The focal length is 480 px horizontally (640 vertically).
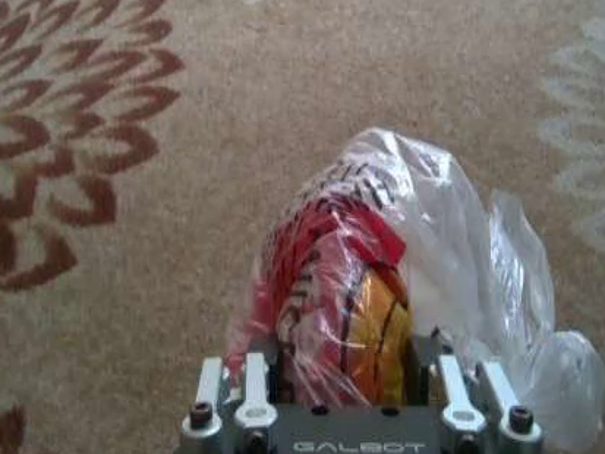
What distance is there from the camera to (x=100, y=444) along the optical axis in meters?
0.29

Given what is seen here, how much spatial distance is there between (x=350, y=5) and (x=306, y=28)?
5.7 centimetres

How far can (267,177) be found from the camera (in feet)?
1.27

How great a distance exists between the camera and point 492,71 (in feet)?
1.37

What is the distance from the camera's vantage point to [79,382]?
312 mm

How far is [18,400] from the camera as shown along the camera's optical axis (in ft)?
1.02

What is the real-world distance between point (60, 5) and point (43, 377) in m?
0.45

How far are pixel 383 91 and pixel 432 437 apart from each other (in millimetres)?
331

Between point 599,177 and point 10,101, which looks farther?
point 10,101

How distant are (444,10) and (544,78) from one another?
0.12 metres

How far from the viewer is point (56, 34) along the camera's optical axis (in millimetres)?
583

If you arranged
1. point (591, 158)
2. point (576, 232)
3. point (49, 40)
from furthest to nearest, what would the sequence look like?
point (49, 40) > point (591, 158) > point (576, 232)

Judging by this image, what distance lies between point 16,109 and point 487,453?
535mm

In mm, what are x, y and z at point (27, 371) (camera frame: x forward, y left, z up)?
(323, 180, -71)

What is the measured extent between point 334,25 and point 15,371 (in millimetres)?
365

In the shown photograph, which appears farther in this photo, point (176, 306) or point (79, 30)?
point (79, 30)

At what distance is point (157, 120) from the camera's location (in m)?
0.45

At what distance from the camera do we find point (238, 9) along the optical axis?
551 mm

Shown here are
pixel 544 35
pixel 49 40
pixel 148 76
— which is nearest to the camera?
pixel 544 35

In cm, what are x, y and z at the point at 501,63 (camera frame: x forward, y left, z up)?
(42.1, -18.1, 11.1)

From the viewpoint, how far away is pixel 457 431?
11.7cm

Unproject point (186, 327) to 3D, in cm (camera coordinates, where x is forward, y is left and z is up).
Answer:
(32.2, 7.6, -5.0)

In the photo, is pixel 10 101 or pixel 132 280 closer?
pixel 132 280
